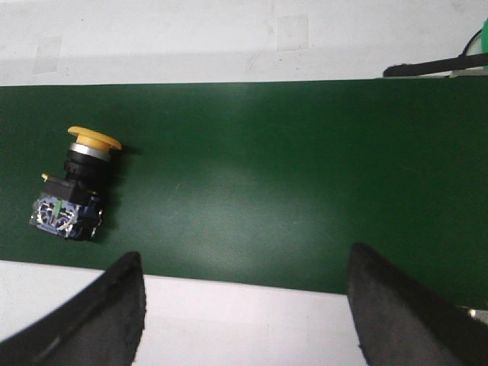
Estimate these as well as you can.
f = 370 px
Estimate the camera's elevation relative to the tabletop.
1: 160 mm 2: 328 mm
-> 2
